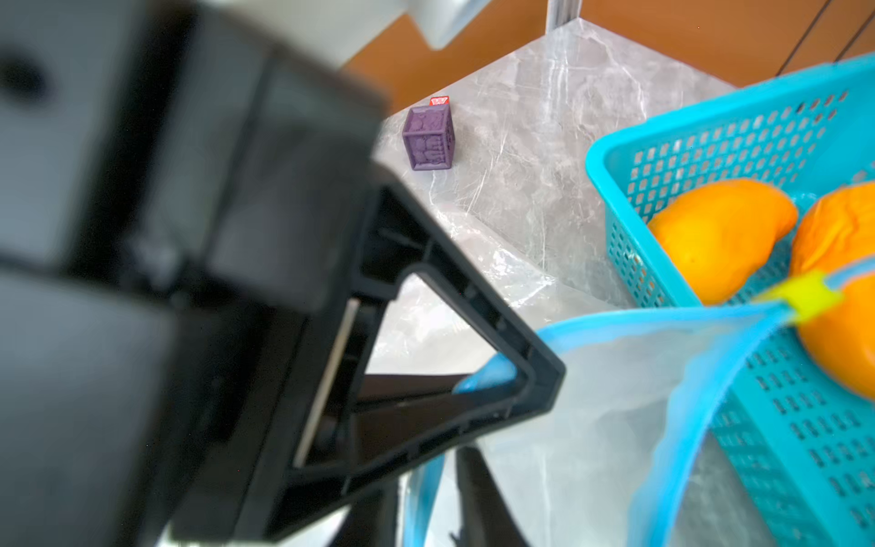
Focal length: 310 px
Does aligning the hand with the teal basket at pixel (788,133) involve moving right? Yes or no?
Yes.
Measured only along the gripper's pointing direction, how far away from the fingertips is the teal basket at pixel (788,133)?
~21.8 centimetres.
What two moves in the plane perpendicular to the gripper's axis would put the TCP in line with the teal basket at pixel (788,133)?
30.2 centimetres right / 6.6 centimetres up.
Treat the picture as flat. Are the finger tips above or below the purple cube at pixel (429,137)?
Below.
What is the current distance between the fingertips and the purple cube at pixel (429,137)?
~34.8 centimetres.
